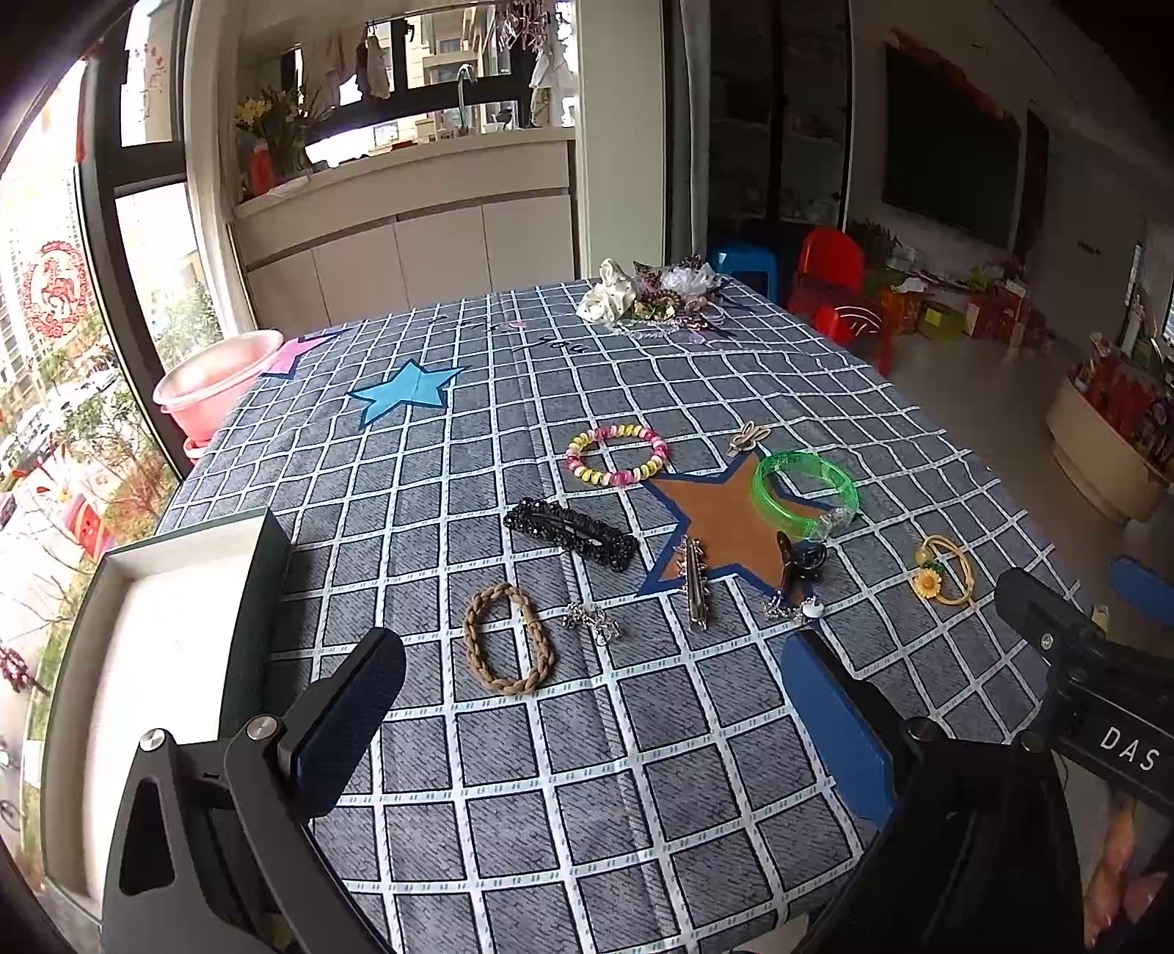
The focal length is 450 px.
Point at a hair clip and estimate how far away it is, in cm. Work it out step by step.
Pixel: (556, 525)
Edge pixels: (512, 507), (632, 555)
Span in the image = sqrt((632 - 512)^2 + (555 - 507)^2) = 129 px
Real span: about 8.0 cm
Distance = focal length * real span / span in the image = 450 * 8.0 / 129 = 27.9 cm
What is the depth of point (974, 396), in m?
1.496
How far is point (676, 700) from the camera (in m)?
0.192
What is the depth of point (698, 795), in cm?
15.9
